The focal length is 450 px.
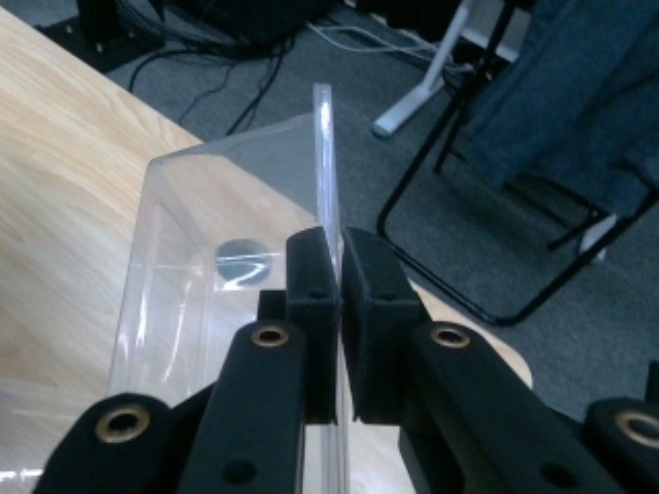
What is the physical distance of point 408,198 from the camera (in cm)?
140.2

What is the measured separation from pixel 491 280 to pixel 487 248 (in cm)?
11.8

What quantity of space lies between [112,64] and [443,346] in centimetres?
164.3

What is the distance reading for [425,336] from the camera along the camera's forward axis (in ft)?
0.238

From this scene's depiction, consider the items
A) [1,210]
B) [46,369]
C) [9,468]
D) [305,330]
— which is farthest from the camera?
[1,210]

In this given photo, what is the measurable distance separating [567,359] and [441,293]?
35.3 centimetres

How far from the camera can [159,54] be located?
151.7 centimetres

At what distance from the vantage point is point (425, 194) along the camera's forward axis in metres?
1.434

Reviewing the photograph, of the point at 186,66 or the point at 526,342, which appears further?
the point at 186,66

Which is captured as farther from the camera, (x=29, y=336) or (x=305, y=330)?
(x=29, y=336)

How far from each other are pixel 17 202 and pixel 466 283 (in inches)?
43.91

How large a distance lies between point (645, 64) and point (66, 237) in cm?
76.1

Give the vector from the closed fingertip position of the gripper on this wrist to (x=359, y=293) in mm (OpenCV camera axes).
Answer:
(7, 2, -30)

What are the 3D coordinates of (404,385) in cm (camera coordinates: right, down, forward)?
(1.3, 2.4, 7.9)

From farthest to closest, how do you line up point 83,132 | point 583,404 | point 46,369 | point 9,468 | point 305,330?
1. point 583,404
2. point 83,132
3. point 46,369
4. point 9,468
5. point 305,330

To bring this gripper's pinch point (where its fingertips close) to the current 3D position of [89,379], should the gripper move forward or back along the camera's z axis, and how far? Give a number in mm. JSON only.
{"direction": "forward", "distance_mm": 174}

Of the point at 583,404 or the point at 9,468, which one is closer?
the point at 9,468

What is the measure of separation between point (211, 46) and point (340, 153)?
2.067 ft

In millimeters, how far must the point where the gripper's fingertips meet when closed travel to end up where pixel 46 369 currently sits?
264

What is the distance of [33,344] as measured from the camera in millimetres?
289

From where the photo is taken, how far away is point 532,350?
3.888 ft

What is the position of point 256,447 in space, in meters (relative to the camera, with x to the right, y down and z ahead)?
(-0.008, 0.023, 0.050)

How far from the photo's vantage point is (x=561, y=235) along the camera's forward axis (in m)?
1.479

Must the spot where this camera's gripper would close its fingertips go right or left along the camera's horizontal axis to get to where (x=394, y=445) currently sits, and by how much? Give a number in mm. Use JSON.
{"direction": "right", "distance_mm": 47}

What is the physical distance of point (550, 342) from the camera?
4.000 feet

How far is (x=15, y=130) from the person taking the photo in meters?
0.391

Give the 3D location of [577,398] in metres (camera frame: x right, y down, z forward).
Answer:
(0.596, 0.367, 1.139)
